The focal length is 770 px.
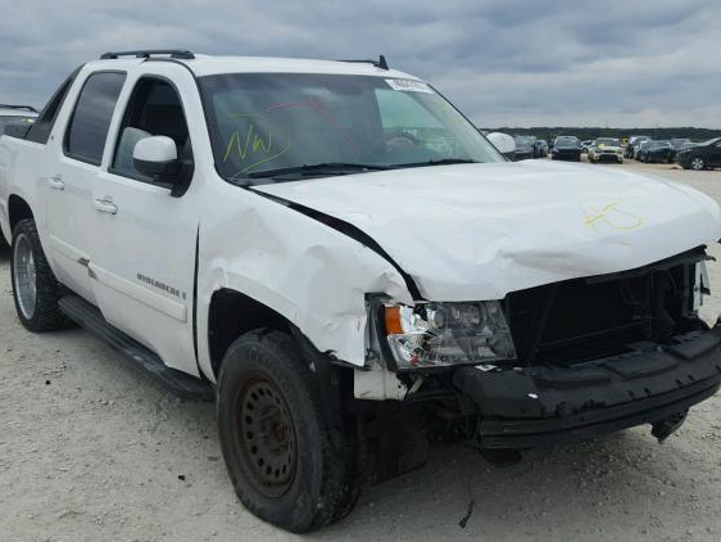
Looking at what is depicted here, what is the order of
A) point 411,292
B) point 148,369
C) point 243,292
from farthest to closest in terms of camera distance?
point 148,369, point 243,292, point 411,292

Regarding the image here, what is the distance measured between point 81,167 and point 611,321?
3.22 m

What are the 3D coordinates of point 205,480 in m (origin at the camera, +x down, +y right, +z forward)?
(0.99, -0.73, 3.65)

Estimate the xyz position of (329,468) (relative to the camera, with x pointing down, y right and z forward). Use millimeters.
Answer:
(729, -117, 2868)

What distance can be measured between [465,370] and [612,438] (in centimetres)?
185

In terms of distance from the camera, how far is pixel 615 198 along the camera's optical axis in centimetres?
320

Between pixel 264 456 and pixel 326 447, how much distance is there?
51cm

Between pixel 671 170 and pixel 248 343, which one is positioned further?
pixel 671 170

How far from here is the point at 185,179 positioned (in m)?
3.57

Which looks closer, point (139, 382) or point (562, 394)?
point (562, 394)

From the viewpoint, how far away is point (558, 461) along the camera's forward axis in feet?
12.5

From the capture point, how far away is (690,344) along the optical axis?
305 centimetres

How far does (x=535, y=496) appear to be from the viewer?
3491 millimetres

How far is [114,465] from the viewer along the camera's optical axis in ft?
12.5

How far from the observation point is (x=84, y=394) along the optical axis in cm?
477

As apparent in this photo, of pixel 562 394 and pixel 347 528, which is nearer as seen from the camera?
pixel 562 394

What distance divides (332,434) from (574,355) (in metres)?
1.00

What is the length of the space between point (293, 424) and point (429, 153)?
178cm

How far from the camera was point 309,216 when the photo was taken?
2.90m

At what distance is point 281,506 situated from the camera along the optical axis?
3138mm

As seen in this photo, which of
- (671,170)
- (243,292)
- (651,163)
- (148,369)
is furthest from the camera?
(651,163)

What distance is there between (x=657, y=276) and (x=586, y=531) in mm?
1087

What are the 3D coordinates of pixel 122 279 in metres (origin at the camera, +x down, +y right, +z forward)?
(0.04, -1.27, 4.13)
